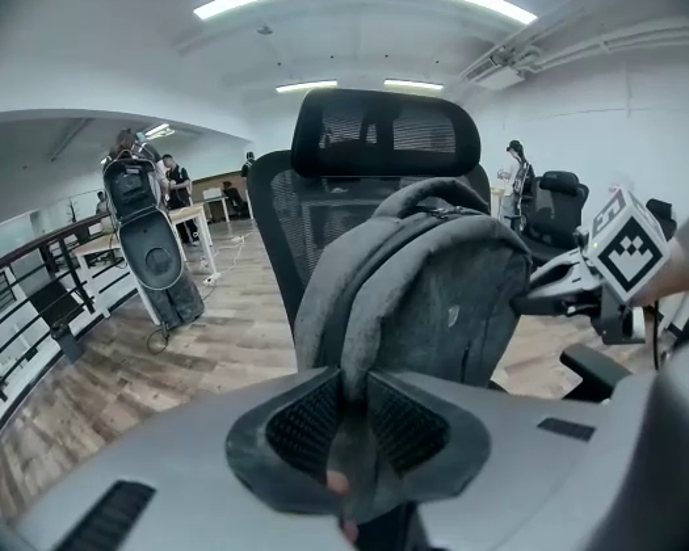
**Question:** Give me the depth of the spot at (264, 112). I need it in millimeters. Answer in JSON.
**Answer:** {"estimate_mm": 4063}

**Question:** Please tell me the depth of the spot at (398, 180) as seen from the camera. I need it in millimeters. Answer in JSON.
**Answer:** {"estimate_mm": 355}

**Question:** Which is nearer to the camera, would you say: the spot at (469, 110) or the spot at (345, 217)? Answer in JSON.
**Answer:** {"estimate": "spot at (345, 217)"}

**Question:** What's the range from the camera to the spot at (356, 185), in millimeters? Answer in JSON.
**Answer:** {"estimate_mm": 345}

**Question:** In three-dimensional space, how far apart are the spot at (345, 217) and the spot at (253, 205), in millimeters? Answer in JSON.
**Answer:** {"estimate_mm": 163}

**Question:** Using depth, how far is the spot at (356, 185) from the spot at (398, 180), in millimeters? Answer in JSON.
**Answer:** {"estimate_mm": 87}

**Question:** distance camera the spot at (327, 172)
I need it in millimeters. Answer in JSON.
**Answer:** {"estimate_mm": 307}

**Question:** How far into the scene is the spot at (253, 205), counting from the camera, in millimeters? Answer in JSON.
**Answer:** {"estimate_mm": 310}

